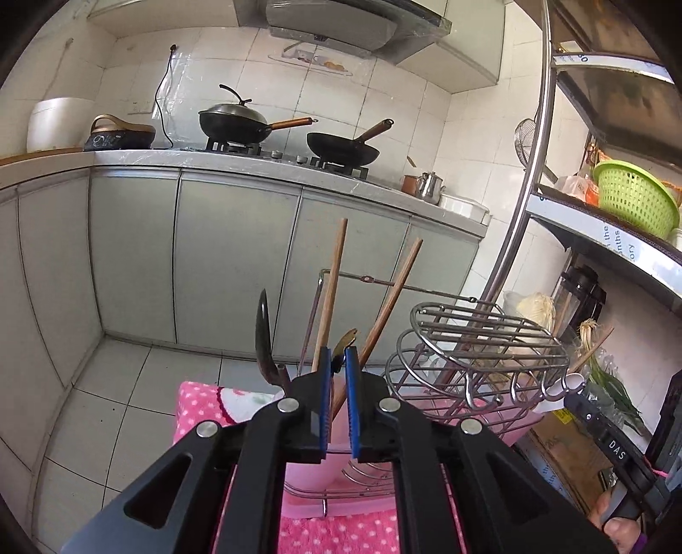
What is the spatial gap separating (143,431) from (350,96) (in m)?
1.692

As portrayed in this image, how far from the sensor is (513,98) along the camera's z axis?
74.0cm

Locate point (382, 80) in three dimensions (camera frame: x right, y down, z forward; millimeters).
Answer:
(239, -1137, 1069)

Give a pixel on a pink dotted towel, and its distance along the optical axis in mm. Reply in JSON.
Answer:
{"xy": [205, 405], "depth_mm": 278}

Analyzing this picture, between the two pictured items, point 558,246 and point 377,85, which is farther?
point 377,85

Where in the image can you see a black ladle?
[264, 333]

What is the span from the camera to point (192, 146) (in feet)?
3.318

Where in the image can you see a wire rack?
(482, 337)

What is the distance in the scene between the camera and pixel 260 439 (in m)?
0.060

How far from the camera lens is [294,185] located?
0.743 meters

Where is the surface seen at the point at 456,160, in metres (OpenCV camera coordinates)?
(0.627, -0.686, 1.164)

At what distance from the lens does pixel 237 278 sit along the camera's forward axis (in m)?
0.835

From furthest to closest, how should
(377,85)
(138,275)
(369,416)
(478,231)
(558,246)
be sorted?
(377,85), (478,231), (138,275), (558,246), (369,416)

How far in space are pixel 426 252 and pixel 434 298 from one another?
0.228 m

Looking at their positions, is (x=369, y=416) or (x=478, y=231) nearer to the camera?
(x=369, y=416)

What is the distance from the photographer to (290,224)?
0.799 m

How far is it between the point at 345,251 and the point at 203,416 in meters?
0.712

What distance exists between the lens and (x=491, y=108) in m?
0.882

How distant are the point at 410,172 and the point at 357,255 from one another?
2.570 feet

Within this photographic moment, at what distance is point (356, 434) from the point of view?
0.071 metres
